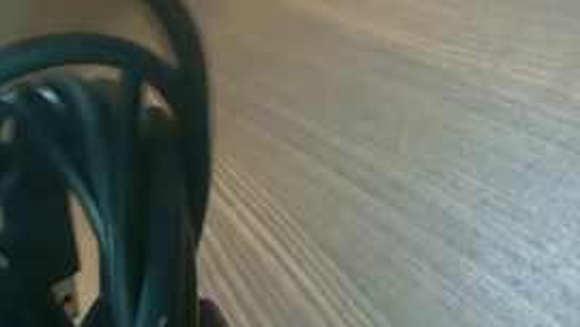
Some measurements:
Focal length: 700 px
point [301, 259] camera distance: 39 cm
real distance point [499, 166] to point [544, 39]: 8 cm
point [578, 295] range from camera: 29 cm
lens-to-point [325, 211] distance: 40 cm
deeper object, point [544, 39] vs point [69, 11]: Point [69, 11]
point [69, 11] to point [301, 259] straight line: 63 cm
